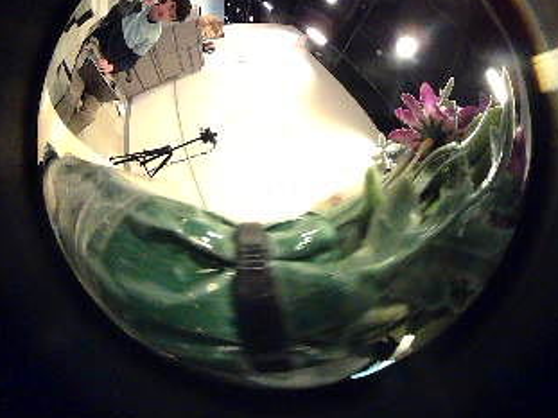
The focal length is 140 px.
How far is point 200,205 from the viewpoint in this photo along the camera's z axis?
1.265m

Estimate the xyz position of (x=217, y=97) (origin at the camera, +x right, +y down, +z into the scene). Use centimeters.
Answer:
(-83.6, -130.9, 123.2)

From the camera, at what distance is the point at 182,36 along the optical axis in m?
0.459

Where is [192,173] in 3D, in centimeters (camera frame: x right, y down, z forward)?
(-87.3, -28.1, 123.3)

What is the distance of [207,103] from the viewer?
120.8 centimetres

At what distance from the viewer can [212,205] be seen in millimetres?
1291

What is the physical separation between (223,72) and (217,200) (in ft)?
6.081

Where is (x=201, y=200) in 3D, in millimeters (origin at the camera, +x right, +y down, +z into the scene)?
(-737, -30, 1266)

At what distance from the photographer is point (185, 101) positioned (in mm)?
1139

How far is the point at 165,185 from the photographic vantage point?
3.826 ft

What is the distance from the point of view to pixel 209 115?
122.7cm

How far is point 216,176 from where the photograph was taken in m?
1.287

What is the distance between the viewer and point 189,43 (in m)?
0.609

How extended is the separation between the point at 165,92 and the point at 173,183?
1371 millimetres

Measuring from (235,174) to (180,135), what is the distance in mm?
812

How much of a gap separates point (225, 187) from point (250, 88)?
1374 mm
